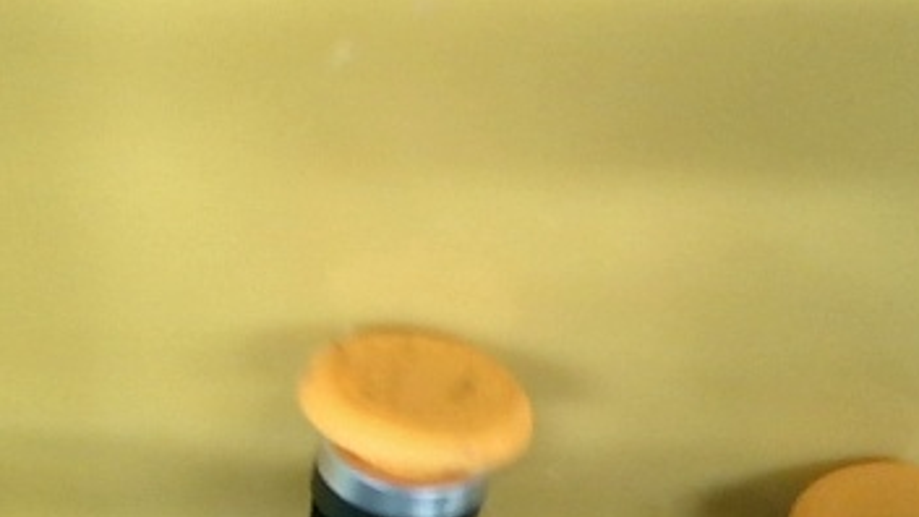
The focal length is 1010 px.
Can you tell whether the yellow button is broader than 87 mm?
nope
